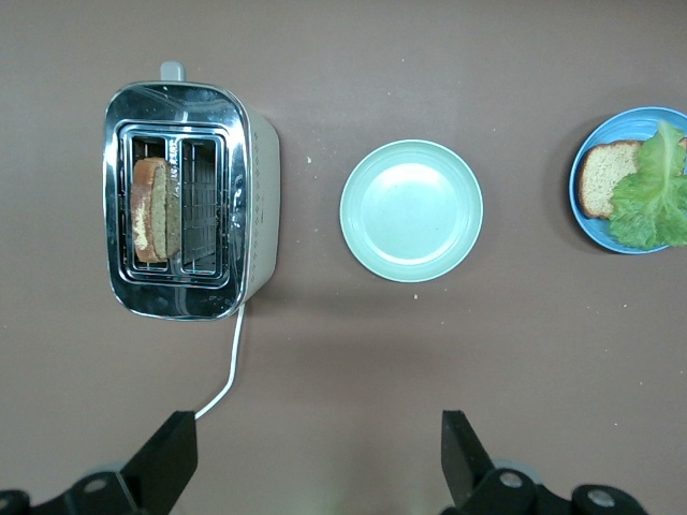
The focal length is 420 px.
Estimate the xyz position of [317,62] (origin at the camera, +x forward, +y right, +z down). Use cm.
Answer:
(57.5, -4.2, -27.7)

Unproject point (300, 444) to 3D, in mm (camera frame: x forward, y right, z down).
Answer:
(671, -76, 296)

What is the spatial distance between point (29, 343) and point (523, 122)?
82.6 cm

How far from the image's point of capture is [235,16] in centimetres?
56.8

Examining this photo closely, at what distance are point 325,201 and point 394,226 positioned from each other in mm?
106

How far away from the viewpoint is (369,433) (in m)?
0.664

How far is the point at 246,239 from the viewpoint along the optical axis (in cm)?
43.9

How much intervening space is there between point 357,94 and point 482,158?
7.77 inches

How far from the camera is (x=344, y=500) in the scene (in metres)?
0.686

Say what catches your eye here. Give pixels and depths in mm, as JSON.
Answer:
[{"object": "toaster", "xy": [258, 205], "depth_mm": 466}]

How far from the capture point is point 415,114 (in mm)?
582

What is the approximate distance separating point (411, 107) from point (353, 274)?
9.88 inches

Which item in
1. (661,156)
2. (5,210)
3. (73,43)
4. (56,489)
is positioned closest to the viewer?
(661,156)

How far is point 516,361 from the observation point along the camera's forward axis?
2.087ft

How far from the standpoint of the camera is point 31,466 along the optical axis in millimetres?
694

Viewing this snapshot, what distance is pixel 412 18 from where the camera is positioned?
1.843 feet

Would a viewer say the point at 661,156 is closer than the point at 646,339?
Yes

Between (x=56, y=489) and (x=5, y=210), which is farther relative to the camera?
(x=56, y=489)
